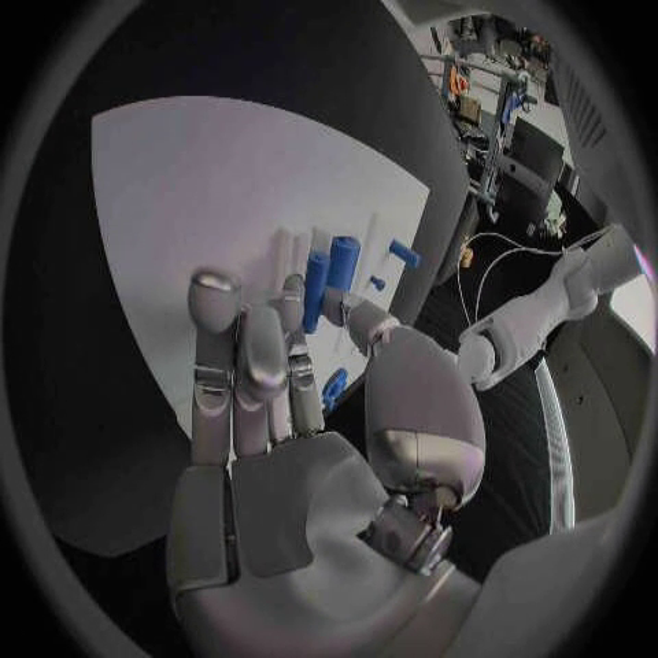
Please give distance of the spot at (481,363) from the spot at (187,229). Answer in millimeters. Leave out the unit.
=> 449
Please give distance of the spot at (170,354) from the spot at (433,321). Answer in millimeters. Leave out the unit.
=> 2083
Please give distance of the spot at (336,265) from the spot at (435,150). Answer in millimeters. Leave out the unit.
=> 261
